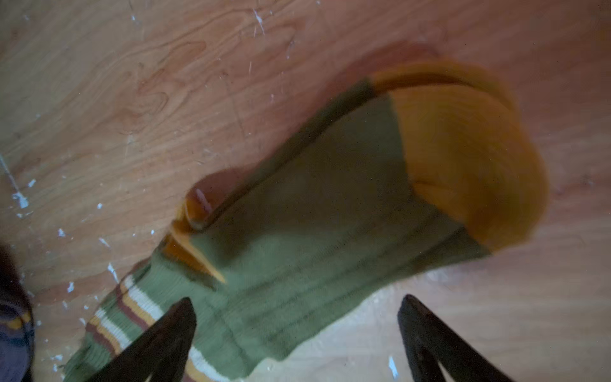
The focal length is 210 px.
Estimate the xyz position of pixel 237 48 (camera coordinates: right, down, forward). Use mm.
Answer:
(-33, -70, 117)

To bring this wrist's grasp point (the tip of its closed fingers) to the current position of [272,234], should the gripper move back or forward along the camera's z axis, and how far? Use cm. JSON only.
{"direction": "forward", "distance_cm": 1.7}

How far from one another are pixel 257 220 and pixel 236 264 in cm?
2.7

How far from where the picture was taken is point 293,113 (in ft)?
0.378

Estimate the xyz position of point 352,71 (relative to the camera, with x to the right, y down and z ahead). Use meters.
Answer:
(0.027, -0.052, 0.106)

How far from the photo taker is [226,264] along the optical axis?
0.119m

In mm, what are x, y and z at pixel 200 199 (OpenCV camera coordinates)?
(-62, 9, 136)

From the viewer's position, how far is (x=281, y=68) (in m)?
0.113

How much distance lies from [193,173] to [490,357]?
0.191m

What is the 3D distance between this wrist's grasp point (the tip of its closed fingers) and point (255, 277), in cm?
3.5

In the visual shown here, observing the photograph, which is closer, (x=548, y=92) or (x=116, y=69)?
(x=548, y=92)

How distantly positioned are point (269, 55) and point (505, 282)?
0.160 m

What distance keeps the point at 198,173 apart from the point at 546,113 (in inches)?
6.91

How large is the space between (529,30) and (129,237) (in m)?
0.248

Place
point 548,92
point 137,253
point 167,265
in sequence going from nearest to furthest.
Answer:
1. point 548,92
2. point 167,265
3. point 137,253

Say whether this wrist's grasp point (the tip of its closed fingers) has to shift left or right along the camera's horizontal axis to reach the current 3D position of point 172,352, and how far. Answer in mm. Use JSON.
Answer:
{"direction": "left", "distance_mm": 45}

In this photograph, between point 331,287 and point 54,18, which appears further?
point 54,18

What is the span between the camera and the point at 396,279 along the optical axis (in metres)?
0.106

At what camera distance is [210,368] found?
150 millimetres

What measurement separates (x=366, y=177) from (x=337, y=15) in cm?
7.5

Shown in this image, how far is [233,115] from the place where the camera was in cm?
12.3

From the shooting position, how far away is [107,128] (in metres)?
0.144

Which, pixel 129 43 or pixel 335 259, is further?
pixel 129 43

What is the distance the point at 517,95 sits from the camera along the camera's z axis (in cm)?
9.3

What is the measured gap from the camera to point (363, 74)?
4.13 inches

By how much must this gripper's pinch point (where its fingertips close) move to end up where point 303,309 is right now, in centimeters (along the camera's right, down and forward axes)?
(0.4, 1.6, 2.6)

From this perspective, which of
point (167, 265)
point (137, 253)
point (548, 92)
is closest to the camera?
point (548, 92)
